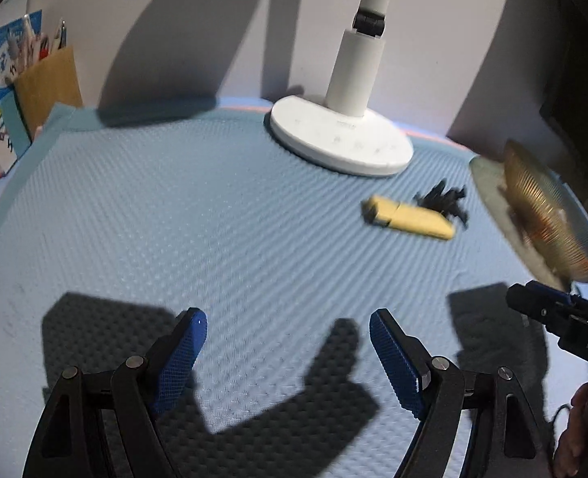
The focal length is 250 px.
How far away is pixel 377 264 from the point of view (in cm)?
15.1

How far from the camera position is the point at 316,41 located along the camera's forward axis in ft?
0.78

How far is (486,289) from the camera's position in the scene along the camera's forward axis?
156mm

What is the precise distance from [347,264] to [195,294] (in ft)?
0.29

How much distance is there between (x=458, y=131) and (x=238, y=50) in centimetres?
37.8

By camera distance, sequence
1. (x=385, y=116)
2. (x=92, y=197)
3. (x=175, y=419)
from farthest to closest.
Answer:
(x=385, y=116) → (x=92, y=197) → (x=175, y=419)

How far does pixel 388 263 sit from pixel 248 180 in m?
0.11

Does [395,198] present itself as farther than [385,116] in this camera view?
No

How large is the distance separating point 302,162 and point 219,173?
0.07 m

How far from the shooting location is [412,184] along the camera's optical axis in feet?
0.71

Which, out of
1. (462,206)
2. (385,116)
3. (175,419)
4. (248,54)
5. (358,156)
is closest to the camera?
(175,419)

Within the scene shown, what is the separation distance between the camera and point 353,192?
7.45 inches

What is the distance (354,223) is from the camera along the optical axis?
6.66 inches

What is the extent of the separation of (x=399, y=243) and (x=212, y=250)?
0.12 metres

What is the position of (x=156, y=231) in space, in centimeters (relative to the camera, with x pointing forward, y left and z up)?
(13.7, 8.4, 0.5)

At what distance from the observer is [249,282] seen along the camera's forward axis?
129mm

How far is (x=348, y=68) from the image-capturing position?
0.21 meters

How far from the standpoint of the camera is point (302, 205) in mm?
171

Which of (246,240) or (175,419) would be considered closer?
(175,419)

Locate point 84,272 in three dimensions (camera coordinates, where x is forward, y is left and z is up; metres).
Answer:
(0.108, 0.124, -0.019)

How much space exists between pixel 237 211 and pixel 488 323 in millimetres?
199

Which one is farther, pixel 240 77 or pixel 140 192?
pixel 240 77

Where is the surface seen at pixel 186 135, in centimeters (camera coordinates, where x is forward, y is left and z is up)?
(19.8, 9.7, 9.5)
